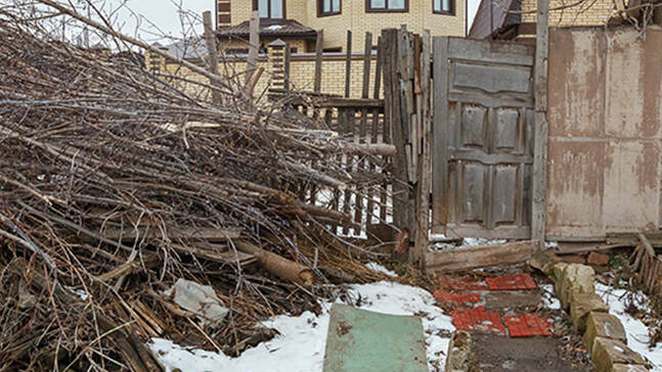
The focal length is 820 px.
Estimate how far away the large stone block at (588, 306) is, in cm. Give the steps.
Endpoints: (573, 325), (602, 299)
Physical size ≈ 27.4 cm
Size in pixels = √((602 − 573)² + (325 − 299)²) = 39 px
Depth = focal length × physical size / size in pixels = 820 × 27.4 / 39 = 576.1 cm
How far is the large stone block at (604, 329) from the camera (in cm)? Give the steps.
Endpoints: (581, 338), (626, 337)
Physical size ≈ 29.2 cm
Size in pixels = √((626 − 581)² + (338 − 337)²) = 45 px
Depth = focal length × physical size / size in pixels = 820 × 29.2 / 45 = 532.1 cm
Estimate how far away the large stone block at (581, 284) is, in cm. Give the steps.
Endpoints: (570, 264), (570, 299)
Physical size ≈ 26.4 cm
Size in pixels = 299 − 264 = 35 px
Depth = focal length × physical size / size in pixels = 820 × 26.4 / 35 = 618.5 cm
